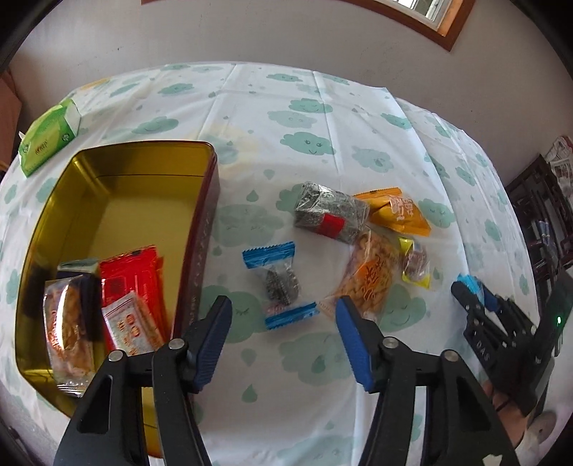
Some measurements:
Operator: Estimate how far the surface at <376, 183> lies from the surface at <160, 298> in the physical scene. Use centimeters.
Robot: Estimated: 25.7 cm.
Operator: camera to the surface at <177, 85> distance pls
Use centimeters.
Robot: 28.7 cm.
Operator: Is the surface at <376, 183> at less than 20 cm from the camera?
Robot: no
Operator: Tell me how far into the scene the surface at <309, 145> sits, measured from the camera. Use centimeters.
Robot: I'd say 25.4 cm.
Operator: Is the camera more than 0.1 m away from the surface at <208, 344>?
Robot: no
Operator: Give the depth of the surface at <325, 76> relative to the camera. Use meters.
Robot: Approximately 0.375 m.
